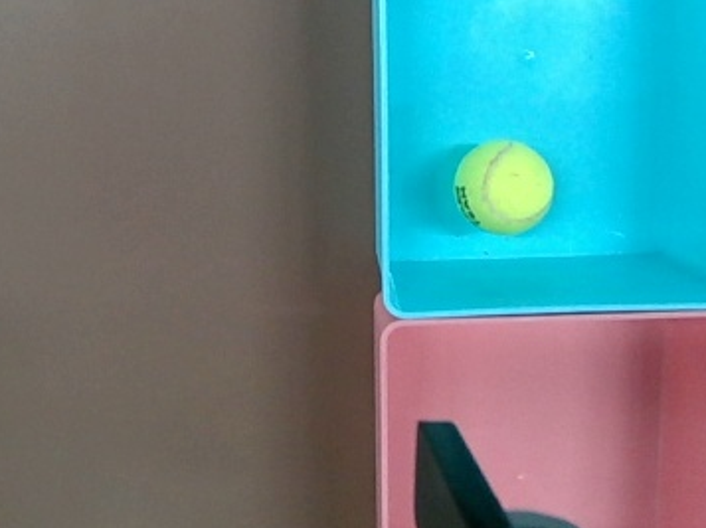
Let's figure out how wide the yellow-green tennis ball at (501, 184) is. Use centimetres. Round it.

6

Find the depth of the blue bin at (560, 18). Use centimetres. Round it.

56

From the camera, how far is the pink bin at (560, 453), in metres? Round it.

0.60

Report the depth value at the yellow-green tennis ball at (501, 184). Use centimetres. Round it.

51

